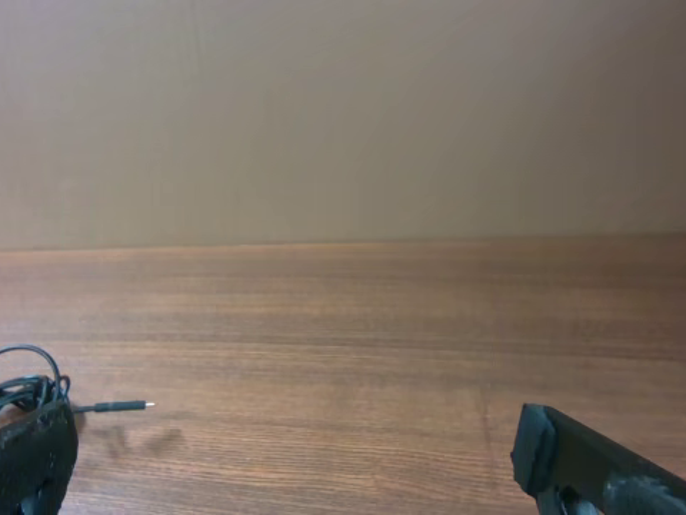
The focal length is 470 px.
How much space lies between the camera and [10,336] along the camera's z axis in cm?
46.1

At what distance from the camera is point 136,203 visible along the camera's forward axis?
25.07 inches

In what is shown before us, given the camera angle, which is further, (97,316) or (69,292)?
(69,292)

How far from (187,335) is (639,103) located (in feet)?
1.808

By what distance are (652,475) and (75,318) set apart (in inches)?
21.43

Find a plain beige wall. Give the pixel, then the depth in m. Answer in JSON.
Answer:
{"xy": [307, 115], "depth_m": 0.569}

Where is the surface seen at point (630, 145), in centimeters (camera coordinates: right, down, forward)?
(33.1, -13.0, 56.2)

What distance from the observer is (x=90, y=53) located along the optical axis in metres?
0.551

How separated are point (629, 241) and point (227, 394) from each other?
19.91 inches

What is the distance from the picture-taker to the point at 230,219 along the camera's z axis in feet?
2.096

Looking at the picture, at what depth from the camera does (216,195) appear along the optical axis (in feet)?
2.047

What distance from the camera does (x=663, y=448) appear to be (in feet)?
1.024

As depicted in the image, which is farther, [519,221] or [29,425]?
[519,221]

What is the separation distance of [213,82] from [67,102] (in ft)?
0.671

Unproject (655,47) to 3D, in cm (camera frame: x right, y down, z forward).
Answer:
(32.8, -22.1, 51.5)

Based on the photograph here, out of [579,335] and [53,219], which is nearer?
[579,335]

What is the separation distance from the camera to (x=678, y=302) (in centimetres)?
46.3

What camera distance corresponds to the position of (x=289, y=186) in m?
0.612
